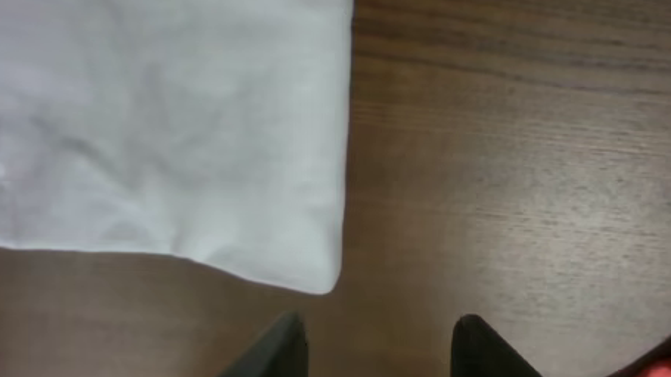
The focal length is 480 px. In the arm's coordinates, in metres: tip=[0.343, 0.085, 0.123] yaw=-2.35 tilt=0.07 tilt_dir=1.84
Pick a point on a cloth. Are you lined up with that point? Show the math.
Cloth: pixel (131, 43)
Going straight down, the gripper lands at: (390, 99)
Error right in the picture ≈ -0.111 m
Error up in the picture ≈ 0.024 m
Picture right, in the arm's axes = (cos(yaw), sin(yaw)) = (cos(-2.35), sin(-2.35)) = (-0.703, -0.711)
Picture up, in the arm's axes = (-sin(yaw), cos(yaw)) = (0.711, -0.703)
Move = error right × picture right + error up × picture up = -0.111 × (-0.703, -0.711) + 0.024 × (0.711, -0.703) = (0.095, 0.062) m
New position = tip + move = (0.343, 0.085) + (0.095, 0.062) = (0.438, 0.147) m
Distance to move = √(0.095² + 0.062²) = 0.113 m
Lined up (within 0.02 m)? 0.113 ≥ 0.02, so no
